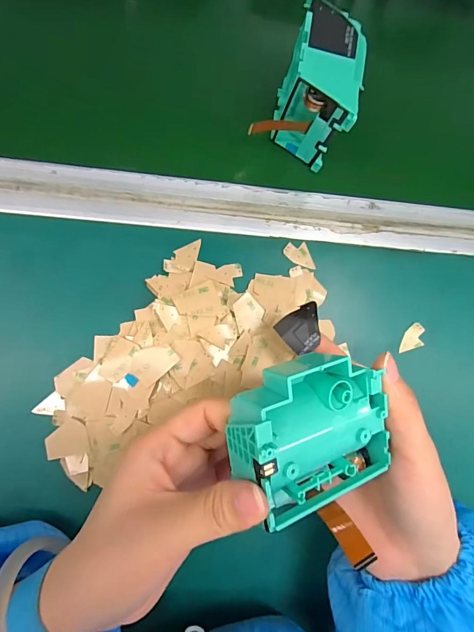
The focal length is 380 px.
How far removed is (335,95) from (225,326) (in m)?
0.156

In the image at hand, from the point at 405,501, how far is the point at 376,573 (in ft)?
0.171

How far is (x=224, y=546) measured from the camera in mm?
275

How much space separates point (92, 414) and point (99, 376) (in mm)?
26

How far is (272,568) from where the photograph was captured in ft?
0.894

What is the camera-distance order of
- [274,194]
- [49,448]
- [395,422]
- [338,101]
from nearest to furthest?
1. [395,422]
2. [338,101]
3. [49,448]
4. [274,194]

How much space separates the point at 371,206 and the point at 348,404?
179 millimetres

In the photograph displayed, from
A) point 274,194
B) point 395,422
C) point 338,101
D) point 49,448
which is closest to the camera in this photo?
point 395,422

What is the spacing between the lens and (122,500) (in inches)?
6.95

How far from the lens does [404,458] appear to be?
18.7 centimetres

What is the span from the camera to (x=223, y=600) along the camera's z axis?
263 millimetres

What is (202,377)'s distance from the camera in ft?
0.831

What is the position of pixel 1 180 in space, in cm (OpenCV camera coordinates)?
(-15.9, -9.2, 25.8)

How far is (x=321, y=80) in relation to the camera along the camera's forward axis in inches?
8.66

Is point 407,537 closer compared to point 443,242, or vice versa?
point 407,537

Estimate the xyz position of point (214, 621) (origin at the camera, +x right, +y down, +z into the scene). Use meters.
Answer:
(-0.015, 0.206, 0.258)

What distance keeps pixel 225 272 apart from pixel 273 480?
0.152 m

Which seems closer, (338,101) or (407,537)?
(407,537)

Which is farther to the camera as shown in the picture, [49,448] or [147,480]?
[49,448]

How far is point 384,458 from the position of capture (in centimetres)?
19.4

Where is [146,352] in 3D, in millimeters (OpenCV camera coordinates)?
(-60, 24, 254)

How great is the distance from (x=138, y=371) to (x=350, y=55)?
0.235 metres

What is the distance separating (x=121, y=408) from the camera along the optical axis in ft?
0.834
